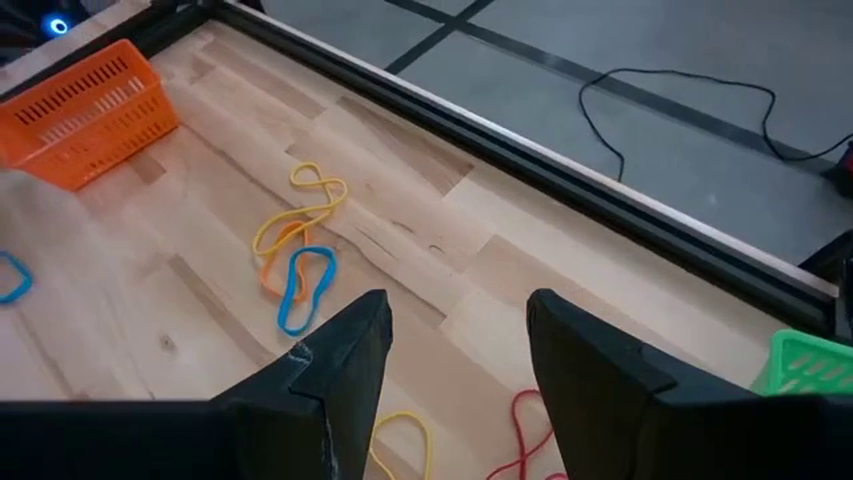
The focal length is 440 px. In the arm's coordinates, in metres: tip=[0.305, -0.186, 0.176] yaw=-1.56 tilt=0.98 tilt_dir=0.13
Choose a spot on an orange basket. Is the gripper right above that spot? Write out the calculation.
Orange basket: pixel (123, 104)
Spot straight below the gripper: (496, 442)
Error right in the picture ~ -0.319 m
Error up in the picture ~ 0.285 m
Picture right, in the arm's axes = (cos(yaw), sin(yaw)) = (cos(-1.56), sin(-1.56)) = (0.011, -1.000)
Picture up, in the arm's axes = (-sin(yaw), cos(yaw)) = (1.000, 0.011)
Move = error right * picture right + error up * picture up = -0.319 * (0.011, -1.000) + 0.285 * (1.000, 0.011) = (0.281, 0.322) m
New position = tip + move = (0.305, -0.186) + (0.281, 0.322) = (0.586, 0.136) m
Distance to move = sqrt(0.281**2 + 0.322**2) = 0.427 m
Lined up (within 0.02 m)? 0.427 >= 0.02, so no
